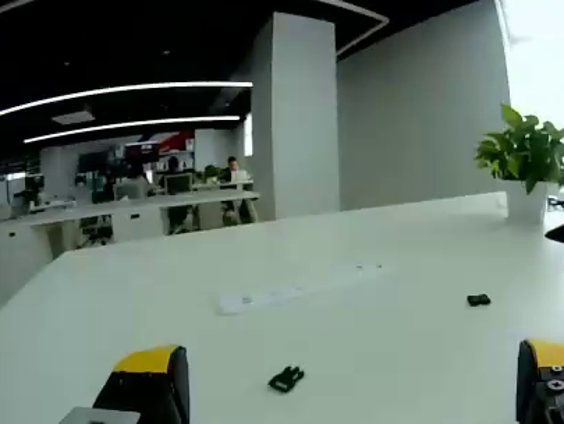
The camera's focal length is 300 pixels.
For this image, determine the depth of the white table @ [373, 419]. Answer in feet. Somewhere near 0.5 ft.
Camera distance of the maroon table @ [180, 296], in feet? I can't tell, because I don't see any maroon table.
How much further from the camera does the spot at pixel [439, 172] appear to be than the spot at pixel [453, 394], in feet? 7.1 ft farther.
